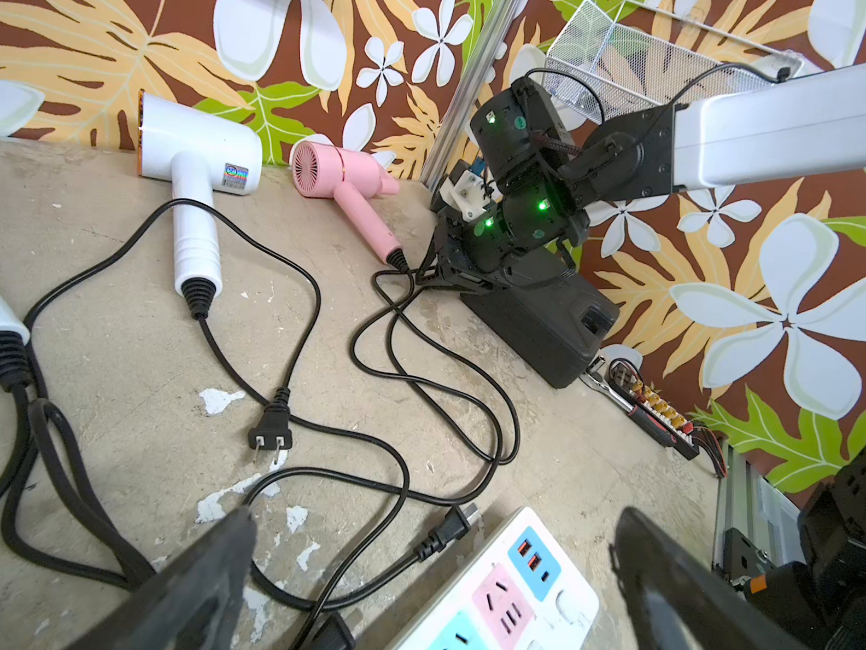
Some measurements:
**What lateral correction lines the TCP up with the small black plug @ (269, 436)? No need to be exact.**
11 centimetres left

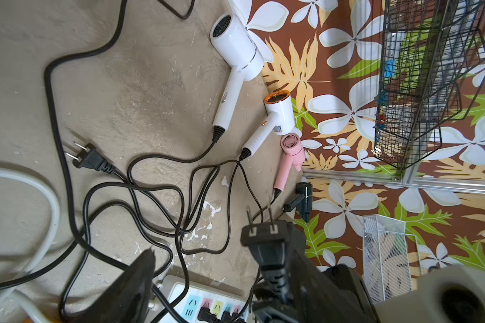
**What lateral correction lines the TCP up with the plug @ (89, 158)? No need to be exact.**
15 centimetres left

